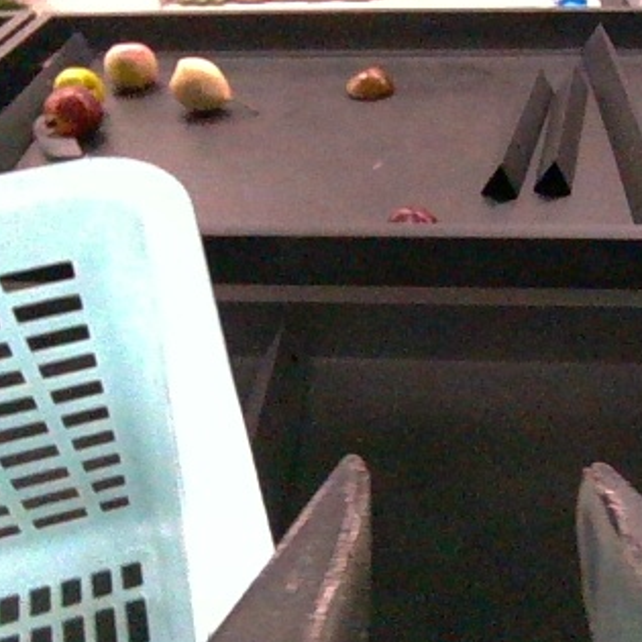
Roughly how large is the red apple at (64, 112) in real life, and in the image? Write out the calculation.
Real size ≈ 7.9 cm
Edge pixels: (43, 112), (102, 112)
Size in pixels = 102 − 43 = 59 px
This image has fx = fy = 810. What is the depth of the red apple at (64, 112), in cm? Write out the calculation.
Distance from the camera = focal length × real size ÷ size in pixels = 810 × 7.9 ÷ 59 = 108.5 cm
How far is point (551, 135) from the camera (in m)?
1.11
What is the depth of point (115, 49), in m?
1.29
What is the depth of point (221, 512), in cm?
19.9
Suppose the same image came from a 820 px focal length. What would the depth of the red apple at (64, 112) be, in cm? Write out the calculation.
Distance from the camera = focal length × real size ÷ size in pixels = 820 × 7.9 ÷ 59 = 109.8 cm
